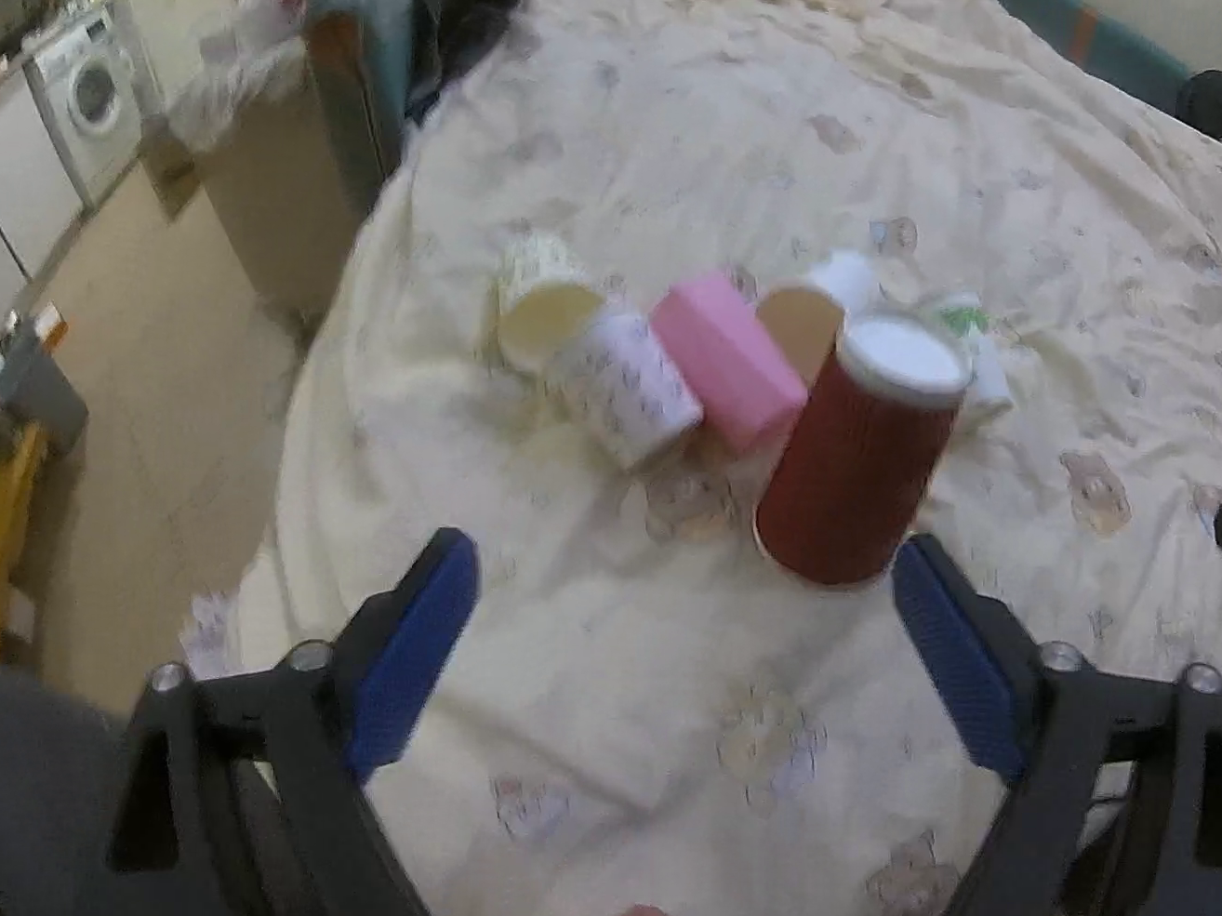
1. To drag the yellow-lined cup seen at [548, 296] away from the pink block seen at [750, 392], should I pull it leftward in the picture?
Yes.
2. Does the dark red ribbed paper cup seen at [843, 497] sit sideways between the yellow-lined cup seen at [548, 296] and the image's right edge?
Yes.
